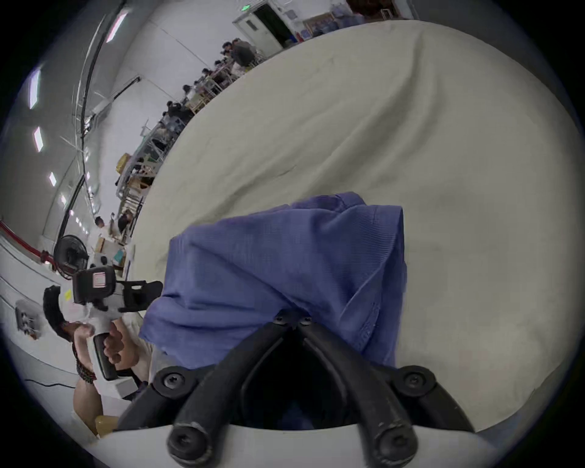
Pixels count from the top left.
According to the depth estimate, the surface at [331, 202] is 13.1 centimetres from the camera.
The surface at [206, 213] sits 24.5 centimetres from the camera.
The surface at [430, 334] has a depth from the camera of 7.5 centimetres.
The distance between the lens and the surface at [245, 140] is 27.3 centimetres.
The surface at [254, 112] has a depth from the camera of 31.6 centimetres.
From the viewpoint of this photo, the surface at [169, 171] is 61.2 centimetres away.
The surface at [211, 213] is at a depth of 23.5 centimetres.
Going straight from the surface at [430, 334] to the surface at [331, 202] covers 12.1 centimetres.
